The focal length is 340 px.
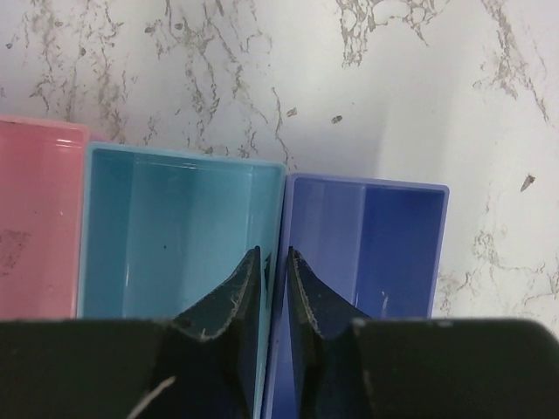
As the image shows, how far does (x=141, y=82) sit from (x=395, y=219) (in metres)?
0.164

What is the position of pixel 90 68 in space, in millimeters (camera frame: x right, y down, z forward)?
(-105, -79, 188)

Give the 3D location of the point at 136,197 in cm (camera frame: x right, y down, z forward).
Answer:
(-8.1, -0.7, 19.5)

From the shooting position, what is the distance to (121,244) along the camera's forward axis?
0.187 metres

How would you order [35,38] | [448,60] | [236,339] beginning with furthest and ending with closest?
1. [448,60]
2. [35,38]
3. [236,339]

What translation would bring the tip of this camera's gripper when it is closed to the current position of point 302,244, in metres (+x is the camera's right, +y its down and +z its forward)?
(0.017, 0.001, 0.066)

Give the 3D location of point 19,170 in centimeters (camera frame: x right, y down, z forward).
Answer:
(-14.3, -2.2, 18.8)

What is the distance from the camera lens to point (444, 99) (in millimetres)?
218

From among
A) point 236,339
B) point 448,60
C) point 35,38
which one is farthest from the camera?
point 448,60

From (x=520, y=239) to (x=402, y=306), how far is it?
121mm

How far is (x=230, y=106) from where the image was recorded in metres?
0.201

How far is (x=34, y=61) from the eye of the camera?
0.605ft

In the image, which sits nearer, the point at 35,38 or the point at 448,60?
the point at 35,38

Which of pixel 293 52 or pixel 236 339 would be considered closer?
pixel 236 339

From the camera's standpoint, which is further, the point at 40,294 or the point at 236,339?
the point at 40,294

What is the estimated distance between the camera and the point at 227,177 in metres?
0.203

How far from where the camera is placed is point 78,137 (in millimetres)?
190

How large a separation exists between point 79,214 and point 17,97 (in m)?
0.073

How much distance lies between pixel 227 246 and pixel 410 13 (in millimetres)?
183

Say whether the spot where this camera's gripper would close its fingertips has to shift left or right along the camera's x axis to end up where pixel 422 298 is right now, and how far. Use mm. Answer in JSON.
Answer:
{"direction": "right", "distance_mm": 74}

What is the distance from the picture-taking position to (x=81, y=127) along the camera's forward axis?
190 millimetres

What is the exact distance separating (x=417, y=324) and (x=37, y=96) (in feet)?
0.736

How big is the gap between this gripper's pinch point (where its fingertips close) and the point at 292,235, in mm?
64

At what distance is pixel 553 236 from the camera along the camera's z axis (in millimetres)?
240

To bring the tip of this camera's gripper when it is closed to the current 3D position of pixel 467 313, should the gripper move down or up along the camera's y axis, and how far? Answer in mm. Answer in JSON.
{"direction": "down", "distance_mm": 52}

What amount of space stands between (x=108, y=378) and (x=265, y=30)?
20.7 cm

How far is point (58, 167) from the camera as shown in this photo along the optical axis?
0.624ft
